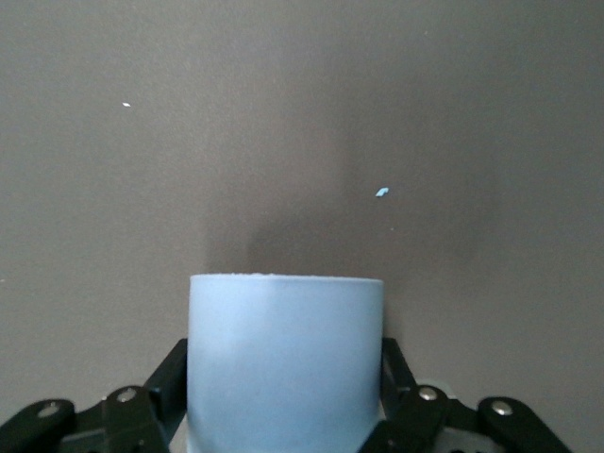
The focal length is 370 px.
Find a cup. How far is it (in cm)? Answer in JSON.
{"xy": [284, 356], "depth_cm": 11.8}
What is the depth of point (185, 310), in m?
0.19
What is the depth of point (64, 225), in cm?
19.6
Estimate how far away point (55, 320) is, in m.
0.19
